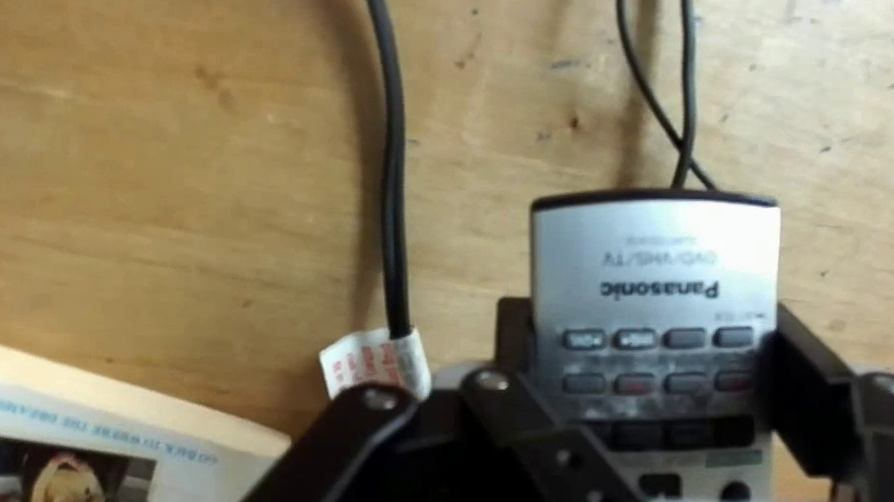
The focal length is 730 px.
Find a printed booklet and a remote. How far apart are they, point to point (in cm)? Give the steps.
Printed booklet: pixel (56, 479), depth ~ 19.3 cm
Remote: pixel (654, 266), depth ~ 14.6 cm
Difference across the image ~ 15.9 cm
Depth difference = 19.3 - 14.6 = 4.7 cm
Straight-line distance = sqrt(difference across the image**2 + depth difference**2) = sqrt(15.9**2 + 4.7**2) = 16.6 cm
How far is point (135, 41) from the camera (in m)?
0.184
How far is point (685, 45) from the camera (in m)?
0.218
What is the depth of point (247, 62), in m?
0.193
